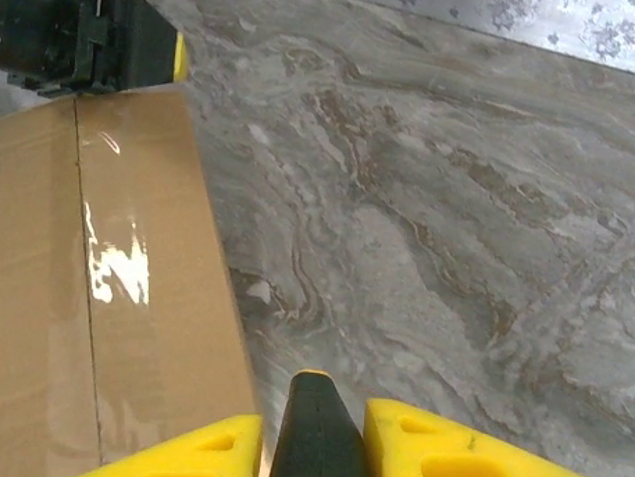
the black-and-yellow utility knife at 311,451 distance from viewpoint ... 3.0 in
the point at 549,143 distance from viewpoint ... 21.4 in
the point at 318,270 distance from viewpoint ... 18.5 in
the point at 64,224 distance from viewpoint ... 11.2 in
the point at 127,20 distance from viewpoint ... 13.1 in
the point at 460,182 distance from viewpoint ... 20.4 in
